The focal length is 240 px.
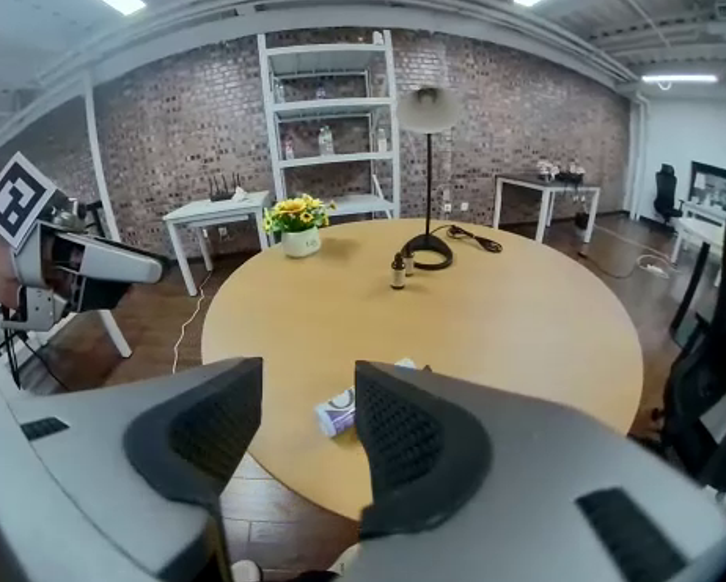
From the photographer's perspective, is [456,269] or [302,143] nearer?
[456,269]

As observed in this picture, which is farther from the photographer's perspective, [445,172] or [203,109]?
[445,172]

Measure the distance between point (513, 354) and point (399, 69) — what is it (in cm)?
275.1

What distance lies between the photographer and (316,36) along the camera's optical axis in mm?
1469

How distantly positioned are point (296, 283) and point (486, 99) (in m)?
3.131

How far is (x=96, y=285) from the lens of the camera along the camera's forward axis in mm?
156

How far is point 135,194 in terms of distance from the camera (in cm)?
177.9

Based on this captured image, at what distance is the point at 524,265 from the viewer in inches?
24.57

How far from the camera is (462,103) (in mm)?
2120

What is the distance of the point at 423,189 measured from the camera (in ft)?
8.320

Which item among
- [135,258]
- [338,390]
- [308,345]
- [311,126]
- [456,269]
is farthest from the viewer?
[311,126]

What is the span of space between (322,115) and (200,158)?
1.369 metres

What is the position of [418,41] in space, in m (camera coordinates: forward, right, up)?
(1.686, 0.745, 2.535)

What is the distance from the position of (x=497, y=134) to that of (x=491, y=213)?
38.51 inches

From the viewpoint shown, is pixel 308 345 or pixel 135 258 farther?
pixel 308 345

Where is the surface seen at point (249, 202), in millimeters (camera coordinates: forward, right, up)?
(1593, -870, 673)

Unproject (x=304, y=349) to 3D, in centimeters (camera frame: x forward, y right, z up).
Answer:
(39.3, -9.6, -10.1)

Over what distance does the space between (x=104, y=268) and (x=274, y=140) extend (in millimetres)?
1711

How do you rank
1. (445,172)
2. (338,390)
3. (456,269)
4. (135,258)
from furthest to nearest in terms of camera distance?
1. (445,172)
2. (456,269)
3. (338,390)
4. (135,258)

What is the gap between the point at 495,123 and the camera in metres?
2.304

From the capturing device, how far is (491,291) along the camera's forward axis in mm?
527

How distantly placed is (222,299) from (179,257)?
5.376 feet

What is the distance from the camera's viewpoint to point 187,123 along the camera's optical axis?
1.596m
